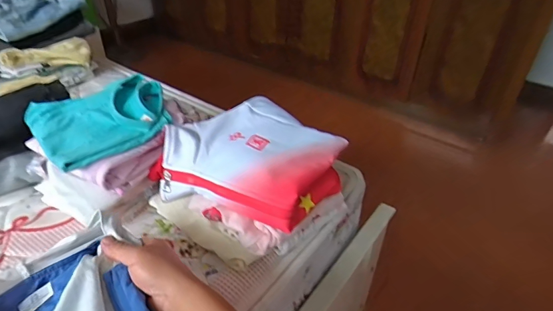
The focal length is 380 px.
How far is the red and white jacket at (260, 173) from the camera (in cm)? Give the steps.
Opposite edges: (164, 138), (340, 183)
Actual size ~ 28.6 cm
Size in pixels = sqrt((340 - 164)**2 + (183 - 138)**2) = 182 px
Distance from the camera = focal length * actual size / size in pixels = 380 * 28.6 / 182 = 59.7 cm
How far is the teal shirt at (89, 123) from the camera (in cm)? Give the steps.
Opposite edges: (32, 137), (163, 97)
Actual size ~ 22.1 cm
Size in pixels = sqrt((163 - 32)**2 + (137 - 97)**2) = 137 px
Distance from the camera = focal length * actual size / size in pixels = 380 * 22.1 / 137 = 61.3 cm
